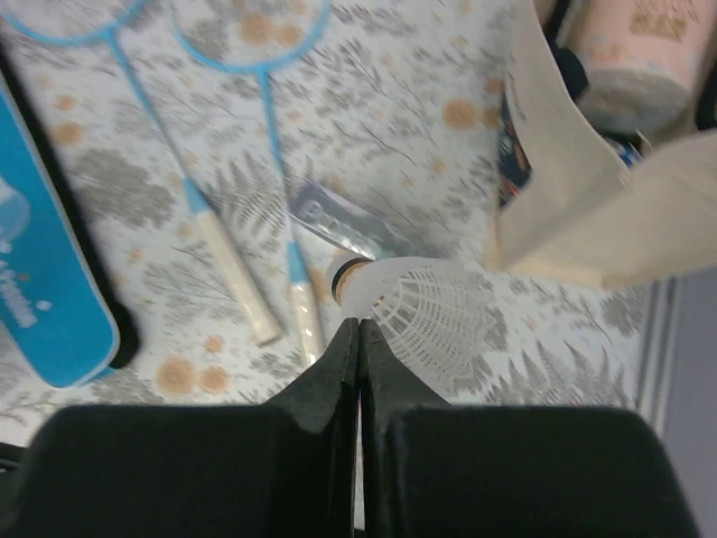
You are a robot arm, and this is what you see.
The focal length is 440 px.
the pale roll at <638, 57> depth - 35.4cm
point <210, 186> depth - 49.7cm
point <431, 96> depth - 50.9cm
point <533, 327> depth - 48.0cm
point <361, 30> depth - 51.7cm
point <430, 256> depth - 48.6cm
